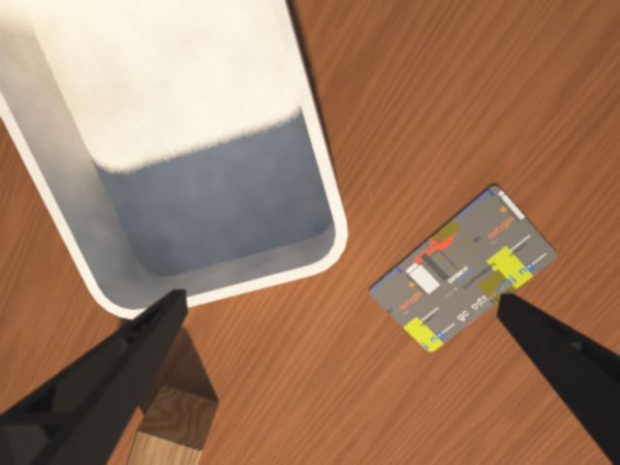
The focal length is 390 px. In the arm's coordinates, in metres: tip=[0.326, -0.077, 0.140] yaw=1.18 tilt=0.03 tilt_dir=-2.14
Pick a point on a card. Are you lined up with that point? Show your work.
Card: at (463, 269)
Going straight down, the gripper lands at: (337, 249)
Error right in the image ≈ 0.069 m
Error up in the image ≈ -0.023 m
Image right, in the arm's axes = (cos(yaw), sin(yaw)) = (cos(1.18), sin(1.18)) = (0.381, 0.925)
Image up, in the arm's axes = (-sin(yaw), cos(yaw)) = (-0.925, 0.381)
Move = error right * image right + error up * image up = 0.069 * (0.381, 0.925) + (-0.023) * (-0.925, 0.381) = (0.048, 0.055) m
New position = tip + move = (0.326, -0.077) + (0.048, 0.055) = (0.374, -0.022) m
Length of the move = sqrt(0.048^2 + 0.055^2) = 0.073 m
Lined up (within 0.02 m)? 0.073 >= 0.02, so no
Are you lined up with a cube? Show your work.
Cube: at (172, 429)
Going straight down, the gripper lands at: (337, 249)
Error right in the image ≈ -0.086 m
Error up in the image ≈ -0.110 m
Image right, in the arm's axes = (cos(yaw), sin(yaw)) = (cos(1.18), sin(1.18)) = (0.381, 0.925)
Image up, in the arm's axes = (-sin(yaw), cos(yaw)) = (-0.925, 0.381)
Move = error right * image right + error up * image up = -0.086 * (0.381, 0.925) + (-0.110) * (-0.925, 0.381) = (0.069, -0.121) m
New position = tip + move = (0.326, -0.077) + (0.069, -0.121) = (0.395, -0.198) m
Length of the move = sqrt(0.069^2 + (-0.121)^2) = 0.139 m
Lined up (within 0.02 m)? 0.139 >= 0.02, so no
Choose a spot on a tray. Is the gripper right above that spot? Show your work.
Tray: at (171, 143)
Going straight down, the gripper lands at: (337, 249)
Error right in the image ≈ -0.081 m
Error up in the image ≈ 0.040 m
Image right, in the arm's axes = (cos(yaw), sin(yaw)) = (cos(1.18), sin(1.18)) = (0.381, 0.925)
Image up, in the arm's axes = (-sin(yaw), cos(yaw)) = (-0.925, 0.381)
Move = error right * image right + error up * image up = -0.081 * (0.381, 0.925) + 0.040 * (-0.925, 0.381) = (-0.068, -0.060) m
New position = tip + move = (0.326, -0.077) + (-0.068, -0.060) = (0.258, -0.137) m
Length of the move = sqrt((-0.068)^2 + (-0.060)^2) = 0.091 m
Lined up (within 0.02 m)? 0.091 >= 0.02, so no
